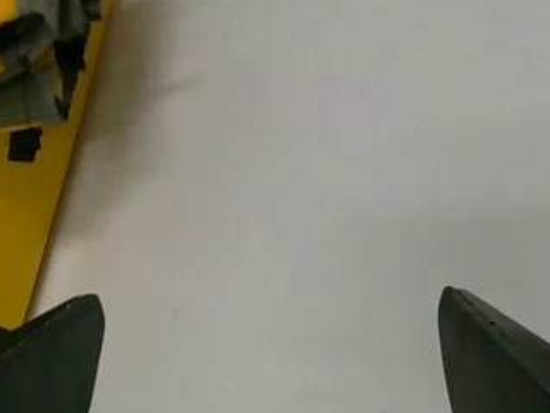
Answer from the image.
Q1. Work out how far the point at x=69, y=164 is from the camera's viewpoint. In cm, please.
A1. 53.9 centimeters.

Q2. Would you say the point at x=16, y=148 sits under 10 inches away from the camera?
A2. No.

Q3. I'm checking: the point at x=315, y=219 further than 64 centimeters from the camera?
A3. No.

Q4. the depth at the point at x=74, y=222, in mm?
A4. 505 millimeters.

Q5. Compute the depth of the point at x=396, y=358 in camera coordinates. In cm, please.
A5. 32.5 centimeters.

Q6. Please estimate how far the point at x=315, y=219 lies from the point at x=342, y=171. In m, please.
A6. 0.032 meters.

